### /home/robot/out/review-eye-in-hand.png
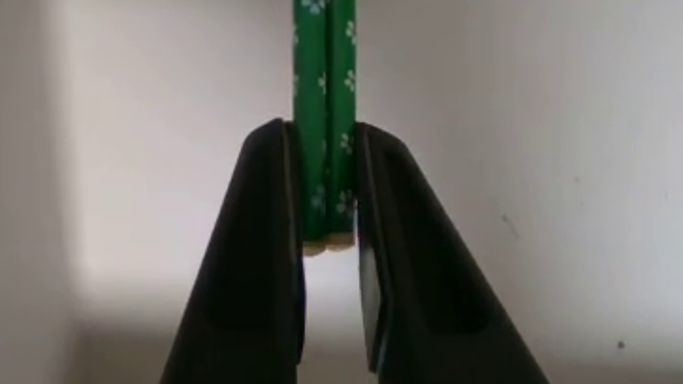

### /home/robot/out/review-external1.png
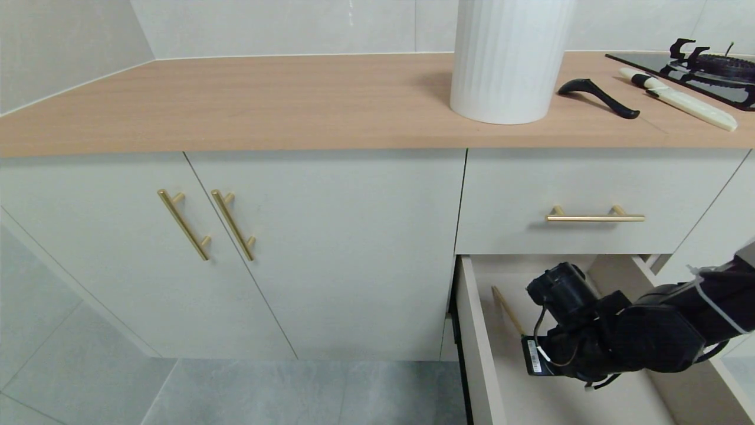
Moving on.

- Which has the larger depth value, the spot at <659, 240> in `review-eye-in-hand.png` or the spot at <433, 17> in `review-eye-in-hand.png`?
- the spot at <659, 240> in `review-eye-in-hand.png`
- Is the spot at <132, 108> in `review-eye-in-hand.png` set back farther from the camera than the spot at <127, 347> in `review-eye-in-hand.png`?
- no
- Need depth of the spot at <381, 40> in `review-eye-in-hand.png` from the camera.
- 19.9 centimetres
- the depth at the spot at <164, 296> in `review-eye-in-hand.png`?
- 23.3 centimetres
